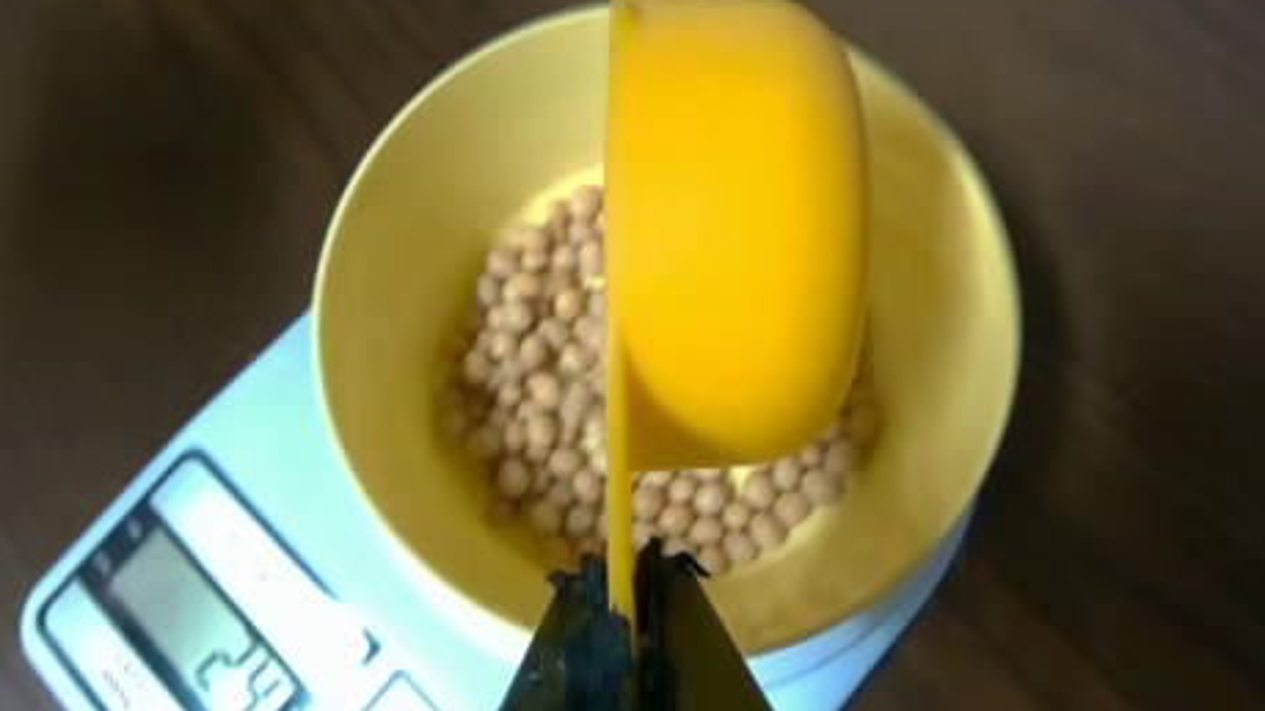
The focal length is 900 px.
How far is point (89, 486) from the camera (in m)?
0.234
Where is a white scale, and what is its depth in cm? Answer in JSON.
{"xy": [282, 695], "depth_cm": 19.6}
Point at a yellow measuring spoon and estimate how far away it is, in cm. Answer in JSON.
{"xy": [734, 152], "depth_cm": 9.7}
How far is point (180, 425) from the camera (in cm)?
23.8
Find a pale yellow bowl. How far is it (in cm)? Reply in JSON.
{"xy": [494, 136], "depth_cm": 17.9}
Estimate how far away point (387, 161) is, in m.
0.166
